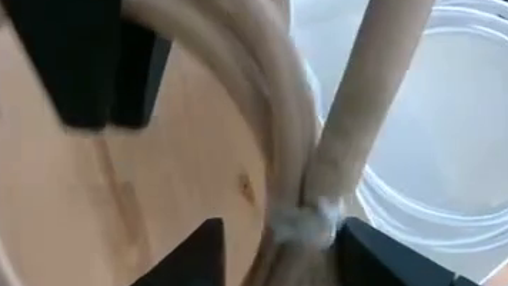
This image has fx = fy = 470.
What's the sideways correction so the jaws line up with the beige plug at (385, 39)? right by 0.015 m
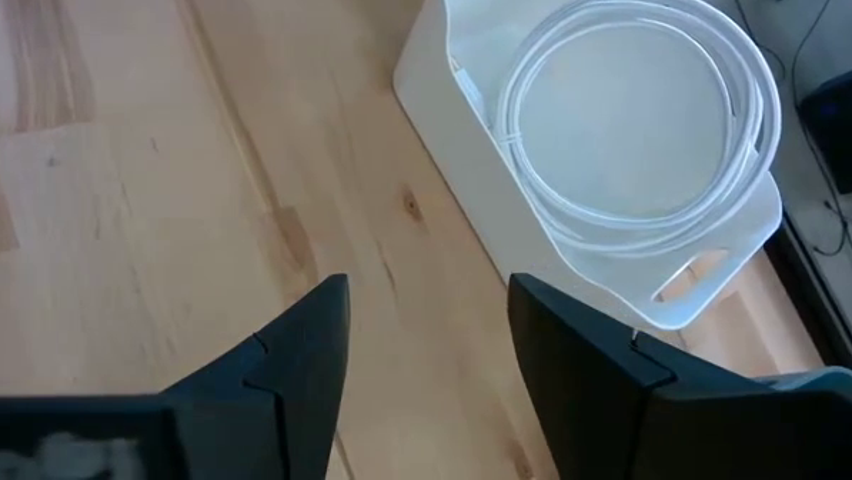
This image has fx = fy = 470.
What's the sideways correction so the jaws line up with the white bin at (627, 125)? right by 0.138 m
